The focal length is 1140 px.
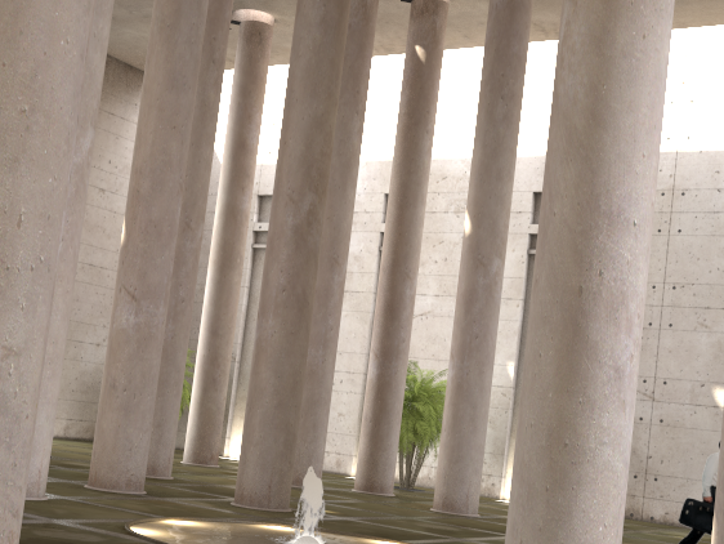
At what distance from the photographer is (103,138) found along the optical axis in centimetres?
3119

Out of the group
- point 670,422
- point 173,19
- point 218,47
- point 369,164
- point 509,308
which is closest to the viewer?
point 173,19

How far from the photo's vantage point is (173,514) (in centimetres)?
1366

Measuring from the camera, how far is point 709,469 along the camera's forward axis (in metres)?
17.1

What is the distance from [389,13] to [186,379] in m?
12.3

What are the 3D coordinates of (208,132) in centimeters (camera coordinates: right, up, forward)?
(-276, 250, 2048)

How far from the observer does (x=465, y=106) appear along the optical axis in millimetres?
29106

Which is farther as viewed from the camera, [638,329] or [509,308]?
[509,308]

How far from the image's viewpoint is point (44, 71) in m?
7.67

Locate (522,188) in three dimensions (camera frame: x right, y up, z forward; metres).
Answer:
(3.86, 1.99, 27.88)

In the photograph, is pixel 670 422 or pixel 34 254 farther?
pixel 670 422

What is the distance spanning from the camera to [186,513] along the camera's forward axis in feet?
46.0

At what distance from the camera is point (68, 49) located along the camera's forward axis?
782 centimetres

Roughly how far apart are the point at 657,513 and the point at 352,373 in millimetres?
8529

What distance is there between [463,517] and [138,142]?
831cm

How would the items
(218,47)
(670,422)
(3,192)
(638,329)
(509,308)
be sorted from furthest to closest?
(509,308)
(670,422)
(218,47)
(638,329)
(3,192)

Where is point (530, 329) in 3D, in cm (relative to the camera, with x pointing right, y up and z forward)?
(120, -41, 819)

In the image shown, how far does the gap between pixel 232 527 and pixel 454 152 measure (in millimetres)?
17475

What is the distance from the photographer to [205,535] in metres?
12.0

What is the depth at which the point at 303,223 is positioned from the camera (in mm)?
16480

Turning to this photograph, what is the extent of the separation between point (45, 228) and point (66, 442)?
21604 millimetres

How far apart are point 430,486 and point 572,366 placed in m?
20.4

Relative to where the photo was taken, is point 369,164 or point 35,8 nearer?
point 35,8
